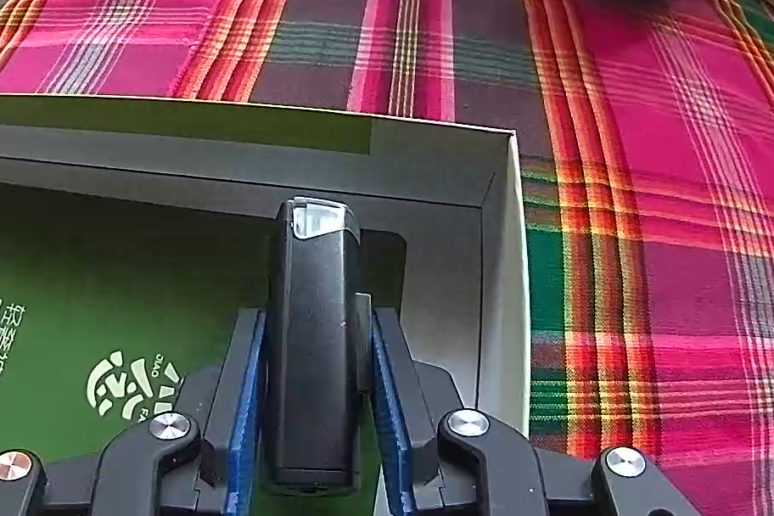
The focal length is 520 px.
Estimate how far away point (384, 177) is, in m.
0.149
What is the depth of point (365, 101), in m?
0.189
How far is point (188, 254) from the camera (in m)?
0.153
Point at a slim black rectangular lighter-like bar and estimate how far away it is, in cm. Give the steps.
Pixel: (315, 347)
Edges: (261, 345), (370, 347)
Span in pixels = sqrt((370 - 261)^2 + (347 - 345)^2) = 109 px
Actual span ≈ 2.3 cm
Depth = focal length * actual span / span in pixels = 520 * 2.3 / 109 = 11.0 cm
